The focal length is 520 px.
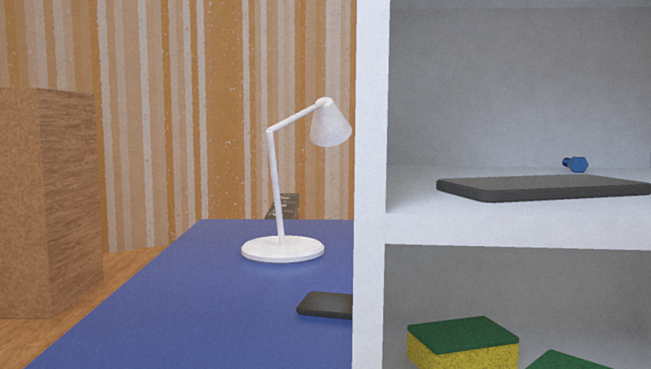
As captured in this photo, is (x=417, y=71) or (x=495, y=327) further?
(x=417, y=71)

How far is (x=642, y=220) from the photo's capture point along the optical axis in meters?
0.28

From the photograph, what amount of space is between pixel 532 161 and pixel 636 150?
111mm

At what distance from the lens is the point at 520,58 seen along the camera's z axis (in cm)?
56.5

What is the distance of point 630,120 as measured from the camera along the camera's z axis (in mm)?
564

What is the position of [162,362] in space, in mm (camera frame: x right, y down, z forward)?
(-174, 189, 554)

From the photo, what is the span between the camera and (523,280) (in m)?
0.60

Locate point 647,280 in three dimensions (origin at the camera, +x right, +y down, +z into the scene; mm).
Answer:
(353, 105, 569)

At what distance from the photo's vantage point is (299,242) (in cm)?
100.9

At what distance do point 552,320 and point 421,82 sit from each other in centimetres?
31.1

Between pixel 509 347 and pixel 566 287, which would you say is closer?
pixel 509 347

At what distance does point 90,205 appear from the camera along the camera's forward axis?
2.59 metres

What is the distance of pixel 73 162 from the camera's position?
7.909ft

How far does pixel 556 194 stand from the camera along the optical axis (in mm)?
342

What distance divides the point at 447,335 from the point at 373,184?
27.0cm

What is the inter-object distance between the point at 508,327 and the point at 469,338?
13.6 centimetres

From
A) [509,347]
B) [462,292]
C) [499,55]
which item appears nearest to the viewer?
[509,347]

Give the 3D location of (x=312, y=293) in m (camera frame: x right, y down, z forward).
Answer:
(-0.019, 0.156, 0.745)

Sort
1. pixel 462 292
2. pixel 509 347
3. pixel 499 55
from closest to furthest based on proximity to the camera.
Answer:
1. pixel 509 347
2. pixel 499 55
3. pixel 462 292

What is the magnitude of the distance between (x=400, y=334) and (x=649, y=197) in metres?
0.31

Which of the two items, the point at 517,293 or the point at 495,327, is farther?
the point at 517,293

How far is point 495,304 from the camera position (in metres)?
0.60

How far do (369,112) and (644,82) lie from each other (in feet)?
1.39
